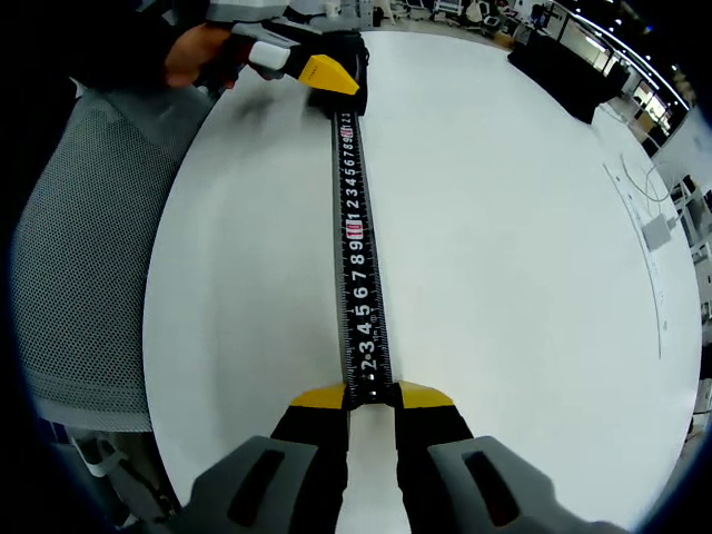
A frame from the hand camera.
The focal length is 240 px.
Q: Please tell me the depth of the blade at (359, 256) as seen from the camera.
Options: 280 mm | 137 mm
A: 137 mm
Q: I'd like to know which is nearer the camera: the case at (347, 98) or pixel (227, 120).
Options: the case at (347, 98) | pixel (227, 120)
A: the case at (347, 98)
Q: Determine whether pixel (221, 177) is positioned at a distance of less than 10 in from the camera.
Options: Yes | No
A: Yes
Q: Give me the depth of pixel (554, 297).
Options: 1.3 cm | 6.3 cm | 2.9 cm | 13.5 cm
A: 13.5 cm
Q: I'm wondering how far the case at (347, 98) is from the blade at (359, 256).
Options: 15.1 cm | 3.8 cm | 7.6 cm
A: 15.1 cm
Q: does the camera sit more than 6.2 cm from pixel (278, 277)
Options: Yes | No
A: Yes
